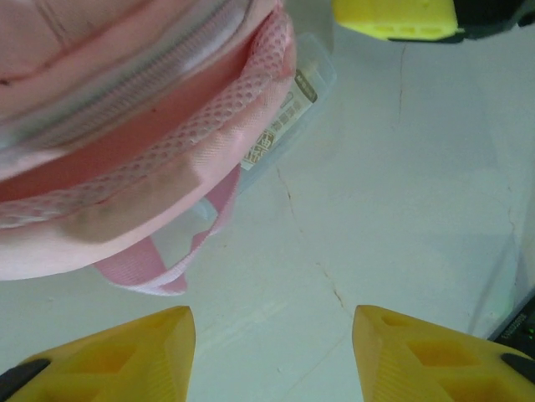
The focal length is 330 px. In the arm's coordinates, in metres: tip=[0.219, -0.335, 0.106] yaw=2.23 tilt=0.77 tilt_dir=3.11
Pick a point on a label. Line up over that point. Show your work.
Label: pixel (280, 126)
Where the gripper would land: (186, 288)
Gap right in the image ≈ 0.053 m
Gap up in the image ≈ 0.090 m
Image right, in the arm's axes = (cos(yaw), sin(yaw)) = (cos(2.23), sin(2.23)) = (-0.612, 0.790)
Image up, in the arm's axes = (-sin(yaw), cos(yaw)) = (-0.790, -0.612)
Move = gap right × image right + gap up × image up = 0.053 × (-0.612, 0.790) + 0.090 × (-0.790, -0.612) = (-0.104, -0.013) m
New position = tip + move = (0.219, -0.335) + (-0.104, -0.013) = (0.115, -0.348) m
Distance to move = √((-0.104)² + (-0.013)²) = 0.105 m
Lined up before the move (within 0.02 m)? 0.105 ≥ 0.02, so no
